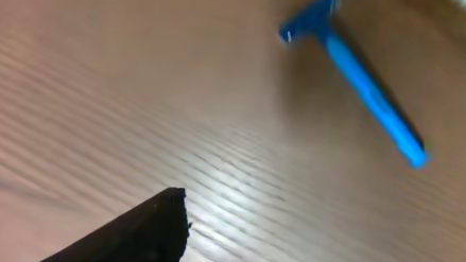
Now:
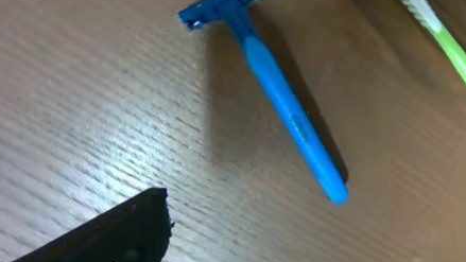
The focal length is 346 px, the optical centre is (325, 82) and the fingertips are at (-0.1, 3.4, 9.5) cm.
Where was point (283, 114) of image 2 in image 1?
[363, 92]
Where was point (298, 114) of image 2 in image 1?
[374, 91]
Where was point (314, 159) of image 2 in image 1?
[392, 127]
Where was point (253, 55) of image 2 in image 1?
[334, 51]
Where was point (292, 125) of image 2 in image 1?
[371, 101]
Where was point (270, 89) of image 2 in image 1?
[349, 74]
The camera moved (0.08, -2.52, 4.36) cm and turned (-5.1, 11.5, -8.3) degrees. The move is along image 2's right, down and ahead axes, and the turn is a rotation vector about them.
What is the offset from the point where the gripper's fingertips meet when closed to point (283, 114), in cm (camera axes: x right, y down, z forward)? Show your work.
In image 1: (363, 92)
Lens distortion: small
Corrected for the turn = (363, 92) rotated by (5.1, -11.5, 8.3) degrees = (294, 62)
Shift in y = 62 - 114 = -52 px
Pixels from centre = 62 - 82 = -20 px
Depth = (focal length · move down - pixels from centre · move ahead) / shift = (346 · (-2.52) - (-20) · 4.36) / (-52) = (-871.92 - (-87.2)) / (-52) = -784.72 / (-52) = 15.1 cm
Right of the camera = (x - centre x) · depth / focal length = (283 - 325) · 15.1 / 346 = -1.8 cm
Down from the camera = (y - centre y) · depth / focal length = (114 - 82) · 15.1 / 346 = 1.4 cm
From the fingertips = (right, down, depth) - fingertips = (-1.8, 1.4, 15.1) - (-0.1, 3.4, 9.5) = (-1.7, -2.0, 5.6) cm
If I closed now, would that point be between the fingertips? no
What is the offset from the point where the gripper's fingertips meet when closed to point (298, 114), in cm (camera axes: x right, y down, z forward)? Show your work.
In image 1: (374, 91)
Lens distortion: small
Corrected for the turn = (374, 91) rotated by (5.1, -11.5, 8.3) degrees = (305, 62)
Shift in y = 62 - 114 = -52 px
Pixels from centre = 62 - 82 = -20 px
Depth = (focal length · move down - pixels from centre · move ahead) / shift = (346 · (-2.52) - (-20) · 4.36) / (-52) = (-871.92 - (-87.2)) / (-52) = -784.72 / (-52) = 15.1 cm
Right of the camera = (x - centre x) · depth / focal length = (298 - 325) · 15.1 / 346 = -1.2 cm
Down from the camera = (y - centre y) · depth / focal length = (114 - 82) · 15.1 / 346 = 1.4 cm
From the fingertips = (right, down, depth) - fingertips = (-1.2, 1.4, 15.1) - (-0.1, 3.4, 9.5) = (-1.1, -2.0, 5.6) cm
If I closed now, would that point be between the fingertips? no
